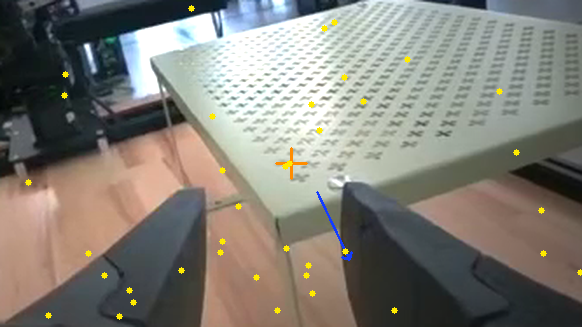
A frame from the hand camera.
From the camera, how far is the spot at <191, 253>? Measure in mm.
78
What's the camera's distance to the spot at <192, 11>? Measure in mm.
1057
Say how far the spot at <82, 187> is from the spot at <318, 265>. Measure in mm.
316
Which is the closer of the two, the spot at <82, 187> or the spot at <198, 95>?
spot at <198, 95>
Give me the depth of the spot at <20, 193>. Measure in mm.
631
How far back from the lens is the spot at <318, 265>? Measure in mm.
436
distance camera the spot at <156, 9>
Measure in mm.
1018
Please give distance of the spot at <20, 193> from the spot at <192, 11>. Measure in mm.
552
